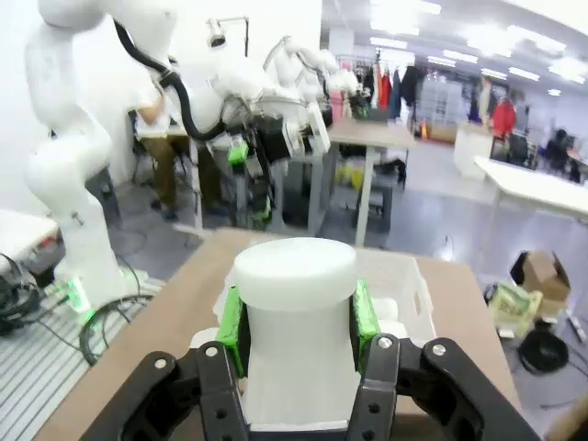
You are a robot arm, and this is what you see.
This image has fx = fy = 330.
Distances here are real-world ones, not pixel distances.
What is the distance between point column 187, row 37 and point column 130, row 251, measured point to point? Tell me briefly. Approximately 2.92 m.
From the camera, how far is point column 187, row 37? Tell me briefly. About 3.55 m.
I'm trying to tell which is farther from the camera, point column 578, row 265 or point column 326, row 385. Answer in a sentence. I'd go with point column 578, row 265.
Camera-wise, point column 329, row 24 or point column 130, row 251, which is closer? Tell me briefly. point column 130, row 251
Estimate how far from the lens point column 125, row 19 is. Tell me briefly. Depth: 0.48 m.
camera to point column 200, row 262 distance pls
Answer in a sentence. I'd say 0.64 m.
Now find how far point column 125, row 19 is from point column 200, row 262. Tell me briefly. Somewhere around 0.51 m.
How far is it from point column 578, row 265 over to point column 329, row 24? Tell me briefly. Best guess: 5.33 m.
